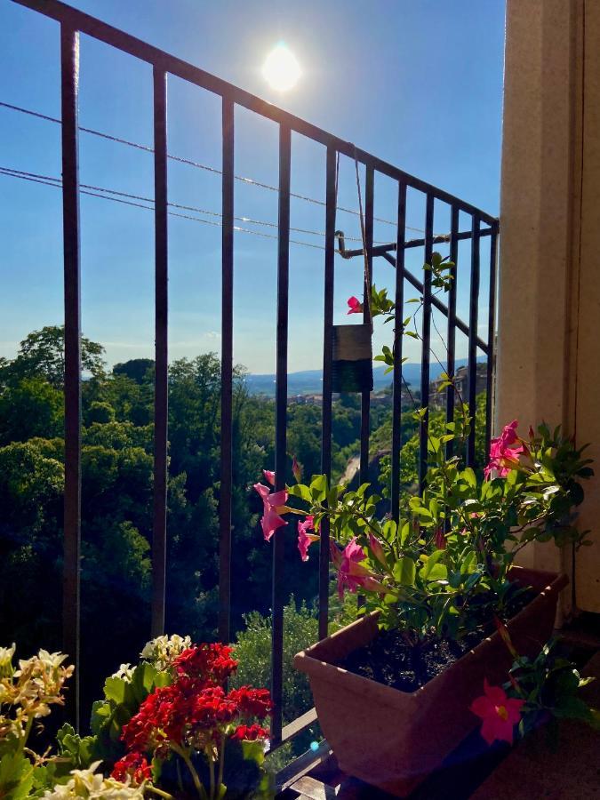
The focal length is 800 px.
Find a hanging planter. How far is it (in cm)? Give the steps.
Position in the image: (352, 359)
Endpoints: (352, 325), (352, 391)
Size in the image = 391 - 325 = 66 px
True size ≈ 10.3 cm
Depth = focal length × true size / size in the image = 800 × 10.3 / 66 = 124.8 cm
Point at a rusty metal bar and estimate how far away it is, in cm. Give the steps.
Position in the image: (71, 350)
Endpoints: (66, 25), (76, 729)
Size in the image = √((76 - 66)² + (729 - 25)²) = 704 px
True size ≈ 80.3 cm
Depth = focal length × true size / size in the image = 800 × 80.3 / 704 = 91.2 cm
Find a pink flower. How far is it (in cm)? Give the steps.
Position in the image: (497, 713)
Endpoints: (486, 678), (503, 740)
Size in the image = √((503 - 486)² + (740 - 678)²) = 64 px
True size ≈ 7.9 cm
Depth = focal length × true size / size in the image = 800 × 7.9 / 64 = 98.8 cm
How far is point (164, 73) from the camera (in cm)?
98.3
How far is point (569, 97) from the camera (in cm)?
154.3
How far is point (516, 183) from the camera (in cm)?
162.1
